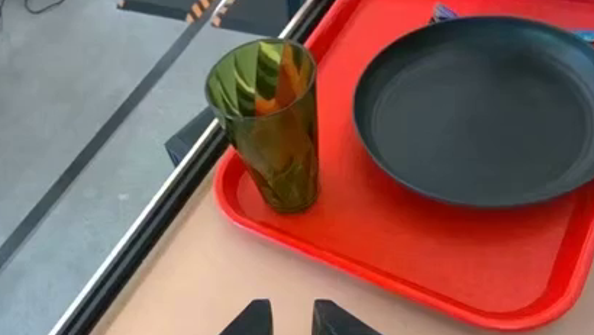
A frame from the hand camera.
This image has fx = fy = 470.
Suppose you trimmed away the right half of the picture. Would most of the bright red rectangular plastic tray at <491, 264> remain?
No
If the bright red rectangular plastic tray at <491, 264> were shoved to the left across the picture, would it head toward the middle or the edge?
The middle
